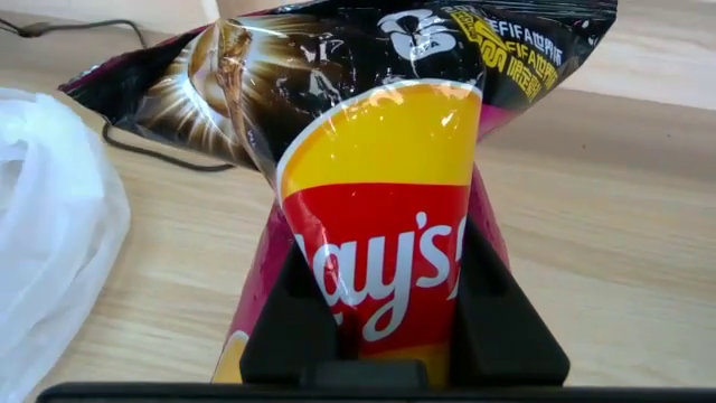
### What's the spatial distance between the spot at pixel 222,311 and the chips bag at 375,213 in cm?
around 27 centimetres

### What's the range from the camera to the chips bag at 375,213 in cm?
around 7 centimetres

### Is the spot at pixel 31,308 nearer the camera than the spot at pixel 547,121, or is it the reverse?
the spot at pixel 31,308

